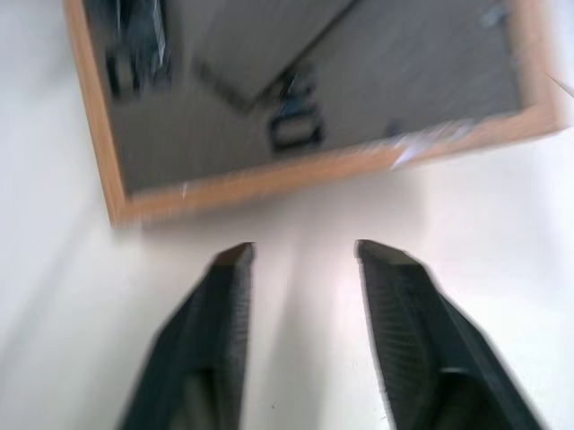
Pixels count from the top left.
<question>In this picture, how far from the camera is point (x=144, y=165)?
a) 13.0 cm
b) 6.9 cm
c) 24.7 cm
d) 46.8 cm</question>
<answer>a</answer>
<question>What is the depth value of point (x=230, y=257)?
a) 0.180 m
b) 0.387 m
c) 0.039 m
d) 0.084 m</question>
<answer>d</answer>
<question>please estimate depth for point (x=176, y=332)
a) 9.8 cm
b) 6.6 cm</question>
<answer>b</answer>
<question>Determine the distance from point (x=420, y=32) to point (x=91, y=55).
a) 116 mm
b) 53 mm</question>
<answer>a</answer>
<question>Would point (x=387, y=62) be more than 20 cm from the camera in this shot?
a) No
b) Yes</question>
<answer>a</answer>
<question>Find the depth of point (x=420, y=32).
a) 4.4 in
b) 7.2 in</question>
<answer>a</answer>
